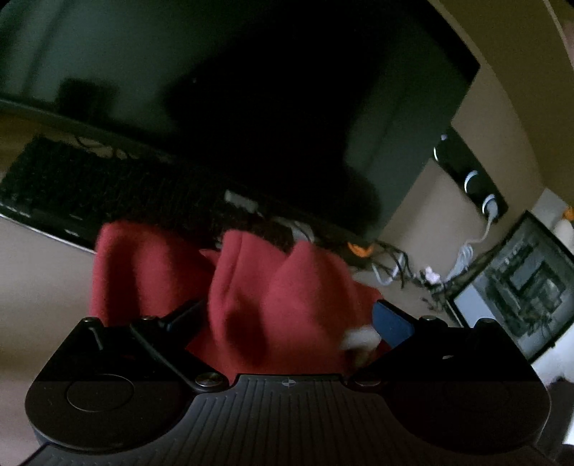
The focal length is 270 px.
In this image, the depth of the surface at [371, 139] is roughly 35.7 cm.
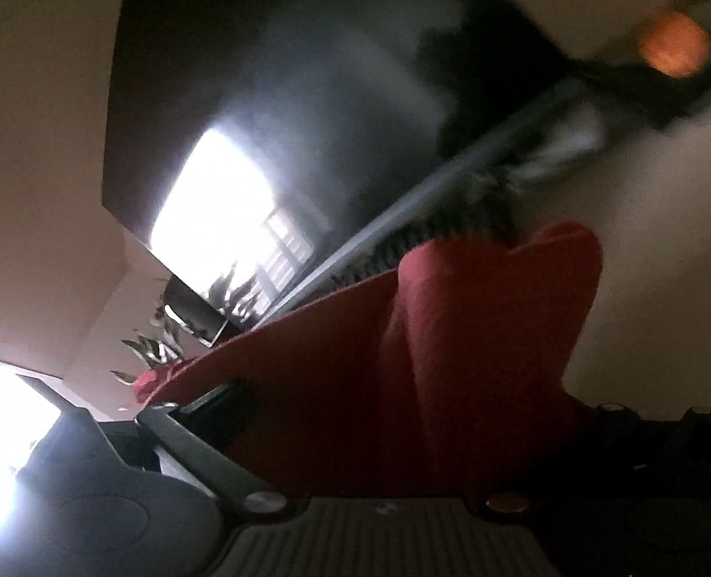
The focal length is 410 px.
In this image, the depth of the surface at [641, 255] is roughly 22.7 cm.
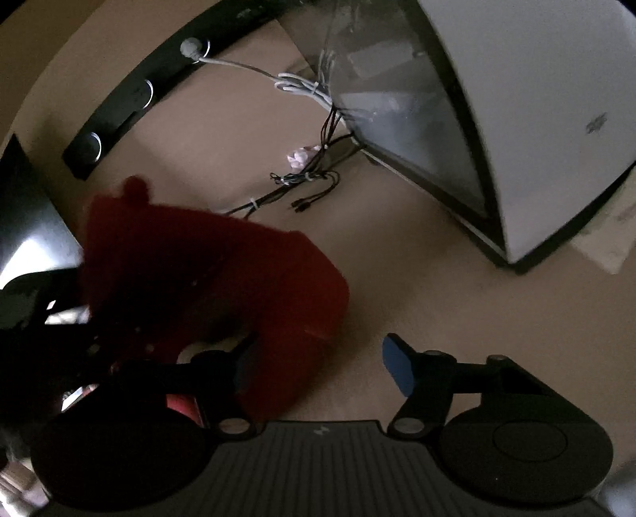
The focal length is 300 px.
In this image, the depth of the surface at [276, 99] is roughly 43.6 cm.
